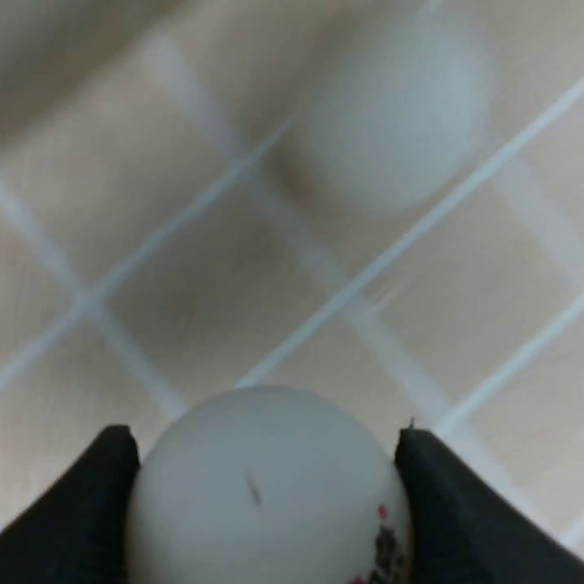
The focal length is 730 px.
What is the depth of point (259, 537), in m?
0.09
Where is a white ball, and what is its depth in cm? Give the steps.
Pixel: (268, 504)
Endpoints: (135, 485), (402, 485)
Apparent size = 402 - 135 = 267 px
True size ≈ 3.7 cm
Depth = focal length × true size / apparent size = 730 × 3.7 / 267 = 10.1 cm
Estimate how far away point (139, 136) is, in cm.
18.7
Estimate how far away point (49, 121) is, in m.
0.19
